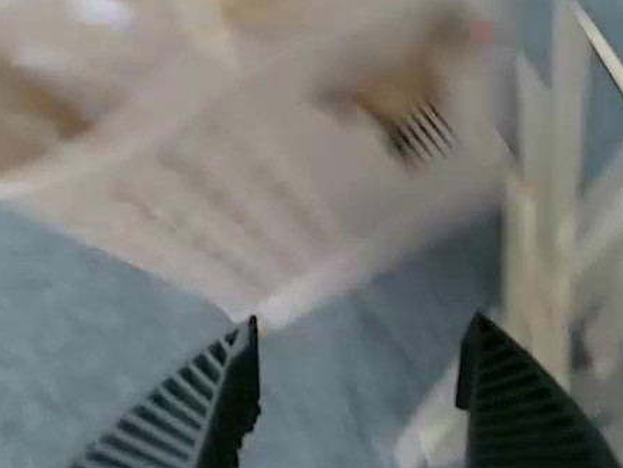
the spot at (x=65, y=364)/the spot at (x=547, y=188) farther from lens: The spot at (x=65, y=364)
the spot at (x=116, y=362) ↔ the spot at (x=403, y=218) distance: 5.5 inches
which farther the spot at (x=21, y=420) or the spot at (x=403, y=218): The spot at (x=21, y=420)
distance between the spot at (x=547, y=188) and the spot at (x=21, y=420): 9.6 inches
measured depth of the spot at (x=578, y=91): 8.6 inches
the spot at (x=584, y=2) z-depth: 8.6 inches
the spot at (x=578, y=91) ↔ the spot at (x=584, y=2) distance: 1.2 inches
